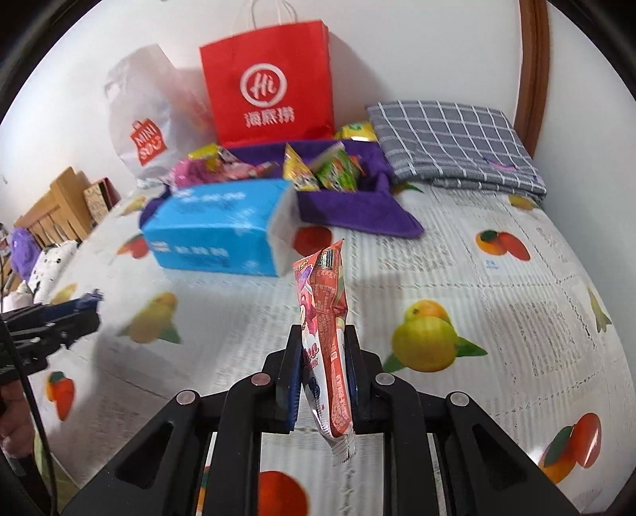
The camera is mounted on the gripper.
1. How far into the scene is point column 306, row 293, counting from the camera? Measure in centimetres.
~11.4cm
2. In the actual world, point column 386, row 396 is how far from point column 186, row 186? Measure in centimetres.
~33.4cm
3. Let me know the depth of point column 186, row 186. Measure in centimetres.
~28.2cm
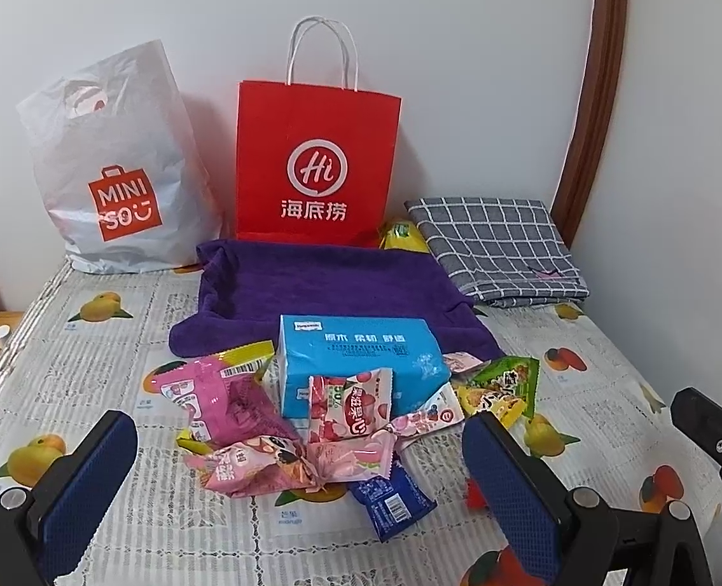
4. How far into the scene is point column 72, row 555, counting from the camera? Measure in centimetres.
~5.2cm
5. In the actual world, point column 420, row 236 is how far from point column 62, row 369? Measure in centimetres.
~55.8cm
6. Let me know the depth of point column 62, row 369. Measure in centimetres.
~31.6cm
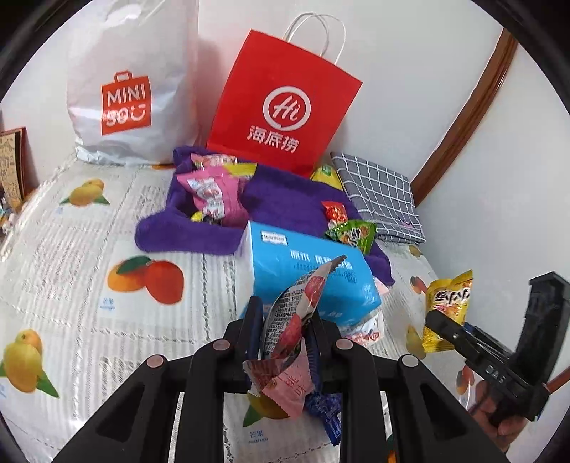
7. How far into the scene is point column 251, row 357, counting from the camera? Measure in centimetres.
~7.5cm
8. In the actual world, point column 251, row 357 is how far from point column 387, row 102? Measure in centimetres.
~62.3cm
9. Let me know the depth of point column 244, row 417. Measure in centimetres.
~13.7cm
